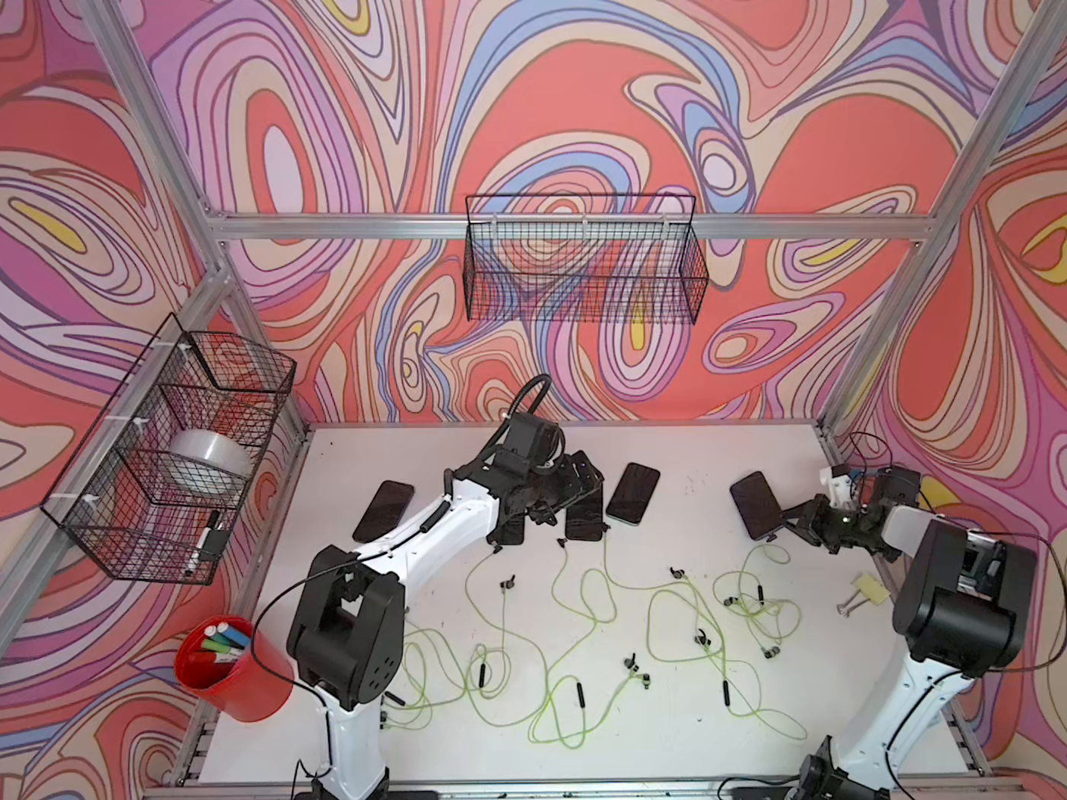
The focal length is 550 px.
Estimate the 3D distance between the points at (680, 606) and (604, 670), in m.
0.177
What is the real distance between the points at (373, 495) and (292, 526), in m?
0.165
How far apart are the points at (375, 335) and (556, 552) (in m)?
0.556
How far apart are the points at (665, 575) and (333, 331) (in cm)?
78.7
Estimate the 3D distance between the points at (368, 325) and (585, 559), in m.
0.615
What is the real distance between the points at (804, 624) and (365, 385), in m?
0.968
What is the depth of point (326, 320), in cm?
106.6
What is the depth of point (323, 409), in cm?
123.1
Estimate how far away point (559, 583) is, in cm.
98.4
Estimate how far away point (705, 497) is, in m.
1.112
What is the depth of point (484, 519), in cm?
62.6
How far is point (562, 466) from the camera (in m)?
0.816
